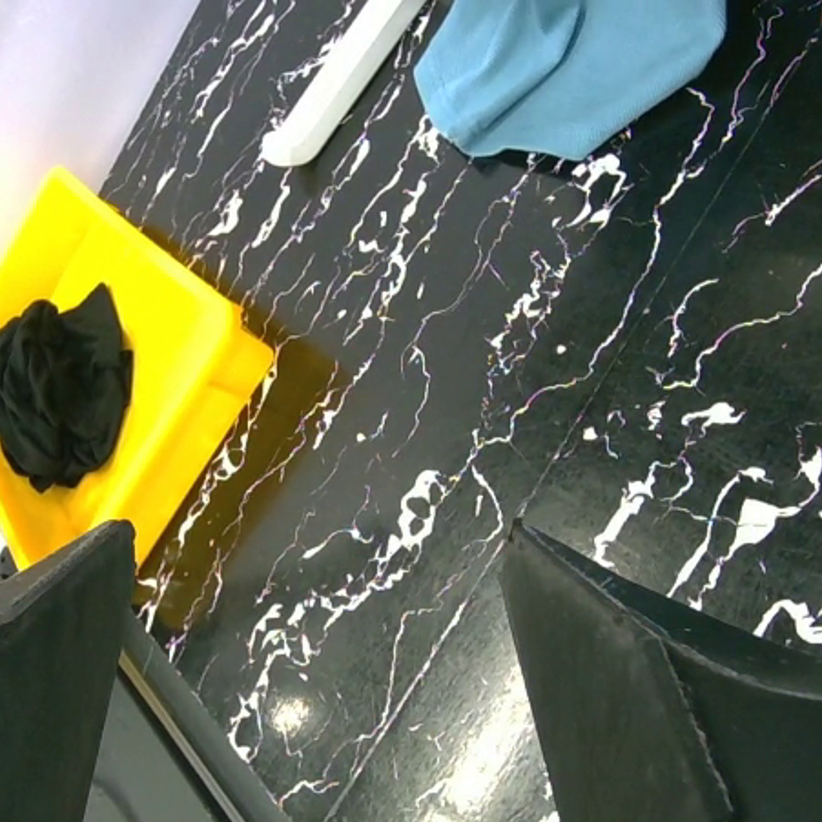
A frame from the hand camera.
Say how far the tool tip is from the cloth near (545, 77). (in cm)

~36.6 centimeters.

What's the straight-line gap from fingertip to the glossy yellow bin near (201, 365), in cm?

~31.0 centimeters.

